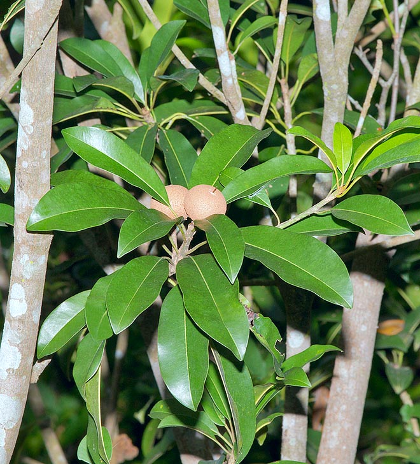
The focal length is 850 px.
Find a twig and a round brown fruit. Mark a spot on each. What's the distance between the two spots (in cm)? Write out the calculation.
Twig: pixel (370, 88), depth ≈ 98.2 cm
Round brown fruit: pixel (204, 202), depth ≈ 79.4 cm
Difference across the image ≈ 23.6 cm
Depth difference = 98.2 − 79.4 = 18.8 cm
Distance = √(difference across the image² + depth difference²) = √(23.6² + 18.8²) = 30.2 cm
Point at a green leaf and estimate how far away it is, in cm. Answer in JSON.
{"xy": [182, 352], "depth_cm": 79.4}
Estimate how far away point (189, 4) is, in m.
1.072
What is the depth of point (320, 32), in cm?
96.6
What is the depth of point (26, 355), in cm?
82.4
